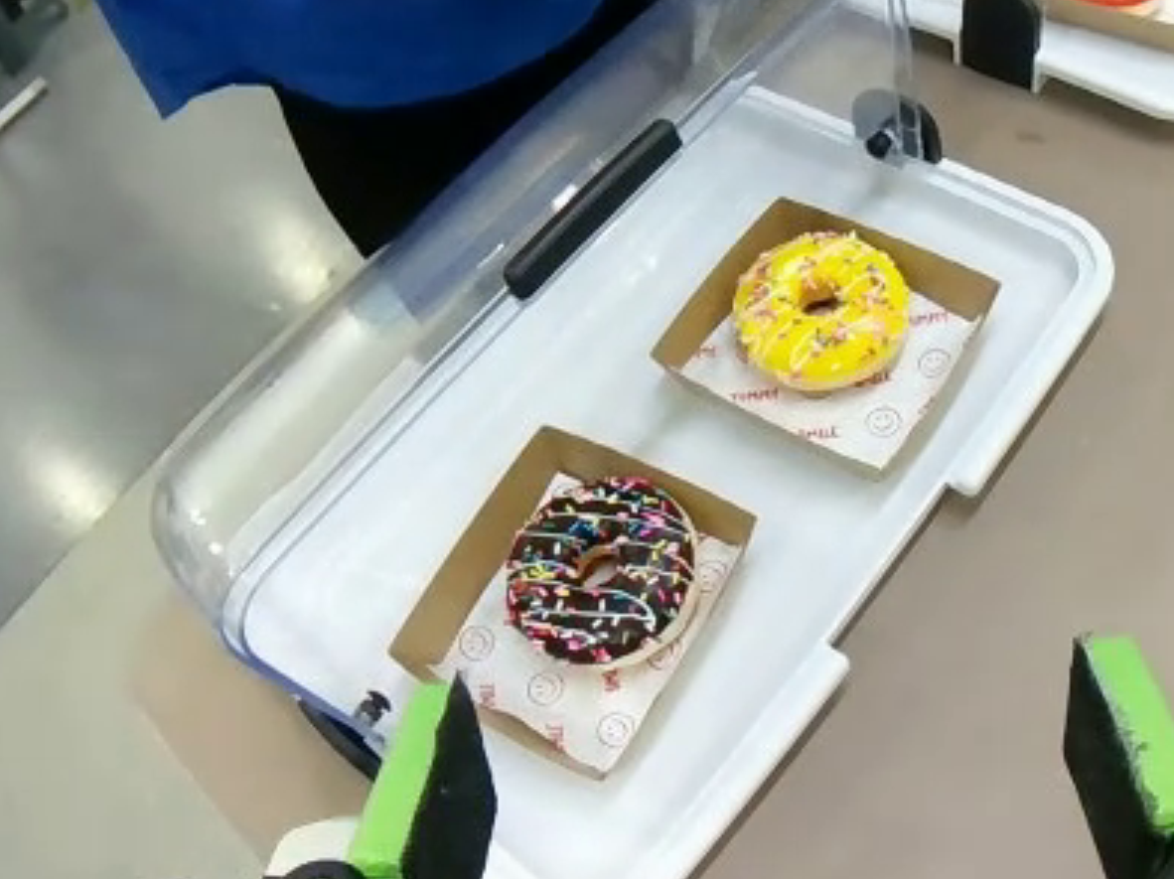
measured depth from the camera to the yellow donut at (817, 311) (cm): 57
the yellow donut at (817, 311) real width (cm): 9
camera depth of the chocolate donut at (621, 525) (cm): 50
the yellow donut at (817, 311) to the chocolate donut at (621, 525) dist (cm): 16
